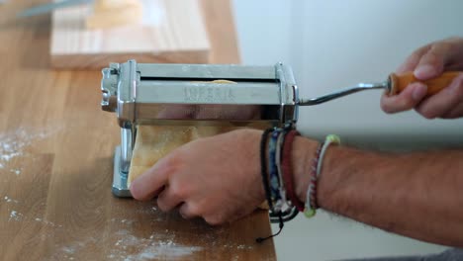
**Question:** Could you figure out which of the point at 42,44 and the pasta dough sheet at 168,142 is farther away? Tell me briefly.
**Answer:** That would be the point at 42,44.

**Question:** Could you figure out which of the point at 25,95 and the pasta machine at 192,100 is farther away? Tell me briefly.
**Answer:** That would be the point at 25,95.

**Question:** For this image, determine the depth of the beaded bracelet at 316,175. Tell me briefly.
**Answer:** It's about 95.9 centimetres away.

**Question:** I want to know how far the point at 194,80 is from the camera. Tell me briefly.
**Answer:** 103.9 centimetres.

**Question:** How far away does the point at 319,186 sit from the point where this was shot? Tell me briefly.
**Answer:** Maybe 96.5 centimetres.

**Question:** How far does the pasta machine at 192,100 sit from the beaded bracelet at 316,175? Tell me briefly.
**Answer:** Estimated: 13.8 centimetres.

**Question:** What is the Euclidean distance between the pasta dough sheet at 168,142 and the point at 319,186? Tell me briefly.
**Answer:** Estimated: 16.3 centimetres.

